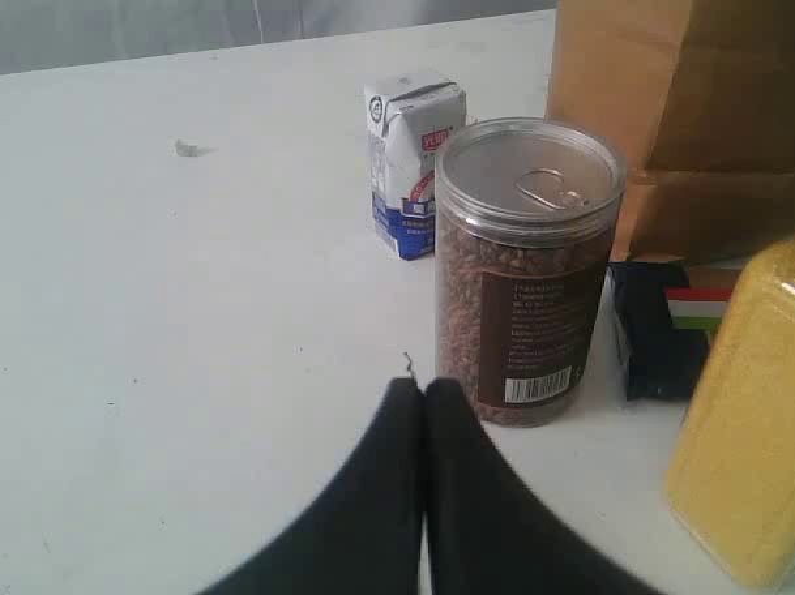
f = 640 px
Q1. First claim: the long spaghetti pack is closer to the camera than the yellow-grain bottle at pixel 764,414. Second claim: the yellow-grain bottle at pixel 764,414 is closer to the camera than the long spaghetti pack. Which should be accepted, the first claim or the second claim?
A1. the second claim

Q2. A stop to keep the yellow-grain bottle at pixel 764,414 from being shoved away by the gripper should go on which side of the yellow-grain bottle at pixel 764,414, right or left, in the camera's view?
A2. right

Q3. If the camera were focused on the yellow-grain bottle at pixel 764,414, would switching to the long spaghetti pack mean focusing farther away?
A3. yes

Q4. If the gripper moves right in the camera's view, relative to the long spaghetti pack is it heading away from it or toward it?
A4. toward it

